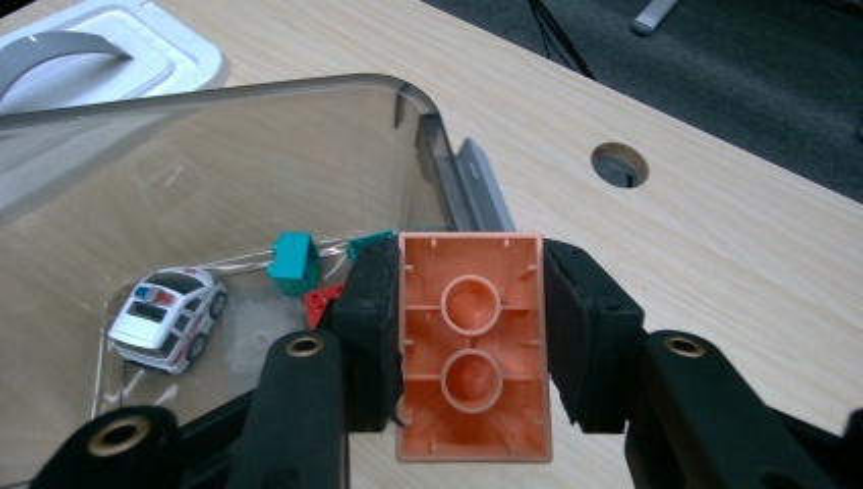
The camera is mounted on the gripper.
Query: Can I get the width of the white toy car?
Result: 4.8 cm
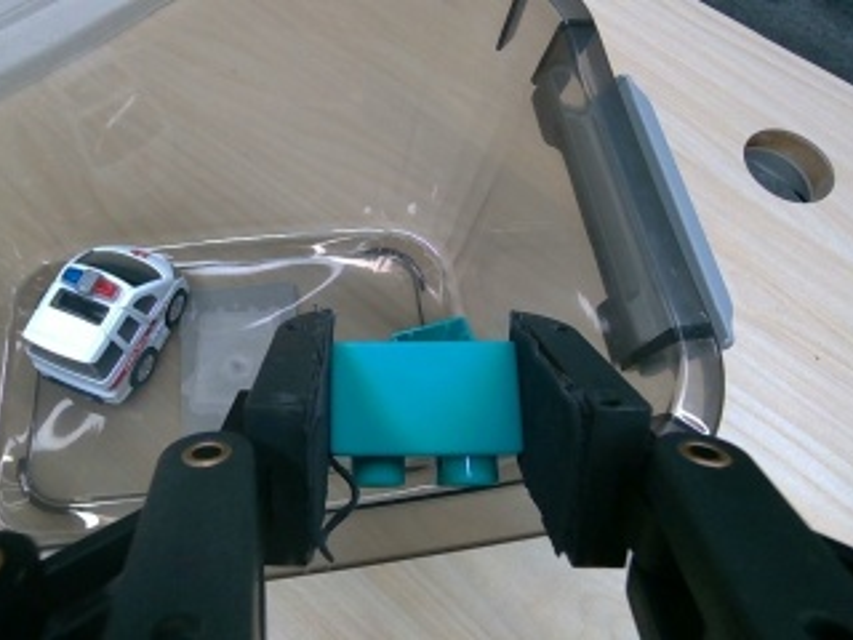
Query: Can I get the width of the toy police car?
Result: 4.6 cm
